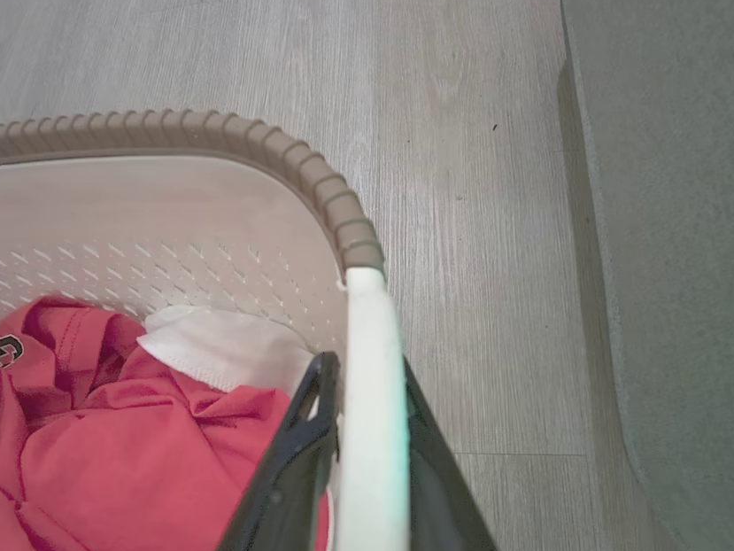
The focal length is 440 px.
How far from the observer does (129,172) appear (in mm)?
137

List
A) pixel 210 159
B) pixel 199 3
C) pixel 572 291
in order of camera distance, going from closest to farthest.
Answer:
pixel 210 159
pixel 572 291
pixel 199 3

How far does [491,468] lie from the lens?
1.180 feet

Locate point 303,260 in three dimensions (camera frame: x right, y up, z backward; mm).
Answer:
(-22, 5, -149)

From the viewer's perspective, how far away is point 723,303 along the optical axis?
182 mm

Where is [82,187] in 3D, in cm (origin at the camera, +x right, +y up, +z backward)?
(-9.7, 3.0, -14.5)

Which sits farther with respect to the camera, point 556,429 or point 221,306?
point 556,429

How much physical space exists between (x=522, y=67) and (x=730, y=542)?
0.465 metres

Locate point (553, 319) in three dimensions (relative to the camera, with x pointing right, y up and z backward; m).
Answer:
(0.168, -0.040, -0.395)

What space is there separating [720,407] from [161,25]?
0.762 metres

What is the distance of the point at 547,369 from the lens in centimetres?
38.0

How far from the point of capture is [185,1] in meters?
0.637

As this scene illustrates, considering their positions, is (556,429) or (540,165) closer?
(556,429)

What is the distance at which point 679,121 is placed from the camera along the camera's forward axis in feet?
0.685

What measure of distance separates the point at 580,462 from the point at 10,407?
38.4cm

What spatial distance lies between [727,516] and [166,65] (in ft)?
2.363

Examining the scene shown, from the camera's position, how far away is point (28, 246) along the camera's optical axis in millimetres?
174

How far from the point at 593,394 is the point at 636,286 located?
158mm

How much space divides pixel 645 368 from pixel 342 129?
1.285ft

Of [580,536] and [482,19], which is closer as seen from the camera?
[580,536]

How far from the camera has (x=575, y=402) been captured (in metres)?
0.368

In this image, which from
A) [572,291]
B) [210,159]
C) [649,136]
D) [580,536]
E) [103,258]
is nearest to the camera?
[210,159]

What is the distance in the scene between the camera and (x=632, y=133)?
0.249 meters
